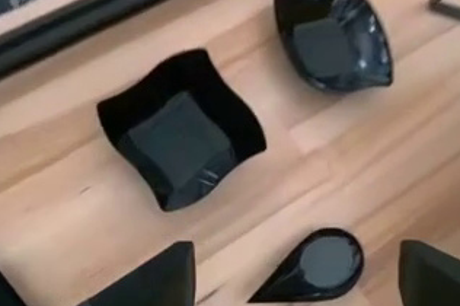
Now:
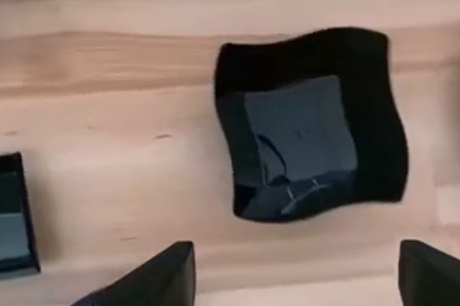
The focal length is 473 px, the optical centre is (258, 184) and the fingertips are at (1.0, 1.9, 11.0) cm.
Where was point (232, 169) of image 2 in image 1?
[147, 184]
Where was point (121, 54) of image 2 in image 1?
[24, 146]
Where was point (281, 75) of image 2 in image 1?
[148, 106]
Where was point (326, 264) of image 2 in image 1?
[245, 216]
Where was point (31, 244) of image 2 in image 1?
out of view
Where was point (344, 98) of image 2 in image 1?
[198, 102]
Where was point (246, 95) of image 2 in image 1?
[130, 132]
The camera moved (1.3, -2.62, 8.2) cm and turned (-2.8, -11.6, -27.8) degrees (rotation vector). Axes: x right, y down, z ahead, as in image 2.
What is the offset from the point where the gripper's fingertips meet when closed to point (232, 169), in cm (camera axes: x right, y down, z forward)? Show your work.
In image 1: (147, 184)
Lens distortion: small
With the camera's turn undone = (147, 184) rotated by (2.8, 11.6, 27.8) degrees = (259, 134)
Shift in y = 134 - 169 = -35 px
Pixels from centre = 134 - 184 = -50 px
Depth = (focal length * move down - pixels from centre * move ahead) / shift = (473 * (-2.62) - (-50) * 8.2) / (-35) = (-1239.26 - (-410)) / (-35) = -829.26 / (-35) = 23.7 cm
Right of the camera = (x - centre x) * depth / focal length = (232 - 258) * 23.7 / 473 = -1.3 cm
Down from the camera = (y - centre y) * depth / focal length = (169 - 184) * 23.7 / 473 = -0.8 cm
From the fingertips = (right, down, depth) - fingertips = (-1.3, -0.8, 23.7) - (1.0, 1.9, 11.0) = (-2.3, -2.7, 12.7) cm
Is that point where the fingertips would close? no
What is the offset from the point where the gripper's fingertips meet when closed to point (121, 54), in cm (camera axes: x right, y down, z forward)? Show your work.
In image 1: (24, 146)
Lens distortion: small
With the camera's turn undone = (24, 146) rotated by (2.8, 11.6, 27.8) degrees = (175, 50)
Shift in x = 175 - 121 = 54 px
Pixels from centre = 175 - 258 = -83 px
Depth = (focal length * move right - pixels from centre * move ahead) / shift = (473 * 1.3 - (-83) * 8.2) / 54 = (614.9 - (-680.6)) / 54 = 1295.5 / 54 = 24.0 cm
Right of the camera = (x - centre x) * depth / focal length = (121 - 258) * 24.0 / 473 = -7.0 cm
Down from the camera = (y - centre y) * depth / focal length = (54 - 184) * 24.0 / 473 = -6.6 cm
From the fingertips = (right, down, depth) - fingertips = (-7.0, -6.6, 24.0) - (1.0, 1.9, 11.0) = (-8.0, -8.5, 13.0) cm
Is that point where the fingertips would close? no
